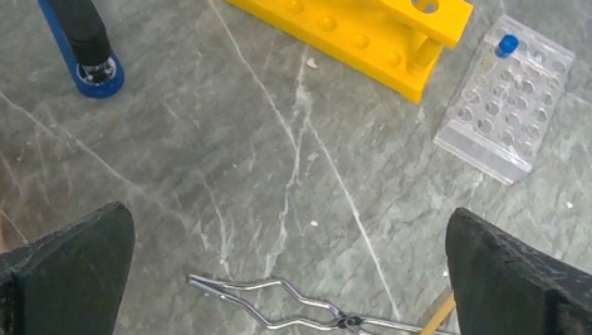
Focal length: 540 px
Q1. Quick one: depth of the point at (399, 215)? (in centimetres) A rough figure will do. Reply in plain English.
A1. The z-distance from the camera to the point at (399, 215) is 43 centimetres.

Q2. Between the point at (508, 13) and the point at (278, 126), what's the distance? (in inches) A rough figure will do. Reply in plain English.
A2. The point at (278, 126) lies at a distance from the point at (508, 13) of about 11 inches.

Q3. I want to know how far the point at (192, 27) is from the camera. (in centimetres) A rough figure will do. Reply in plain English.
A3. The point at (192, 27) lies at roughly 46 centimetres from the camera.

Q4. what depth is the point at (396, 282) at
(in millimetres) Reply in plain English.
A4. The depth of the point at (396, 282) is 408 millimetres.

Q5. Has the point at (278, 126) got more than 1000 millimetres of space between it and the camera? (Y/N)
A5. N

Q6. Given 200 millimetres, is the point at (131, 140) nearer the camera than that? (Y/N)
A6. N

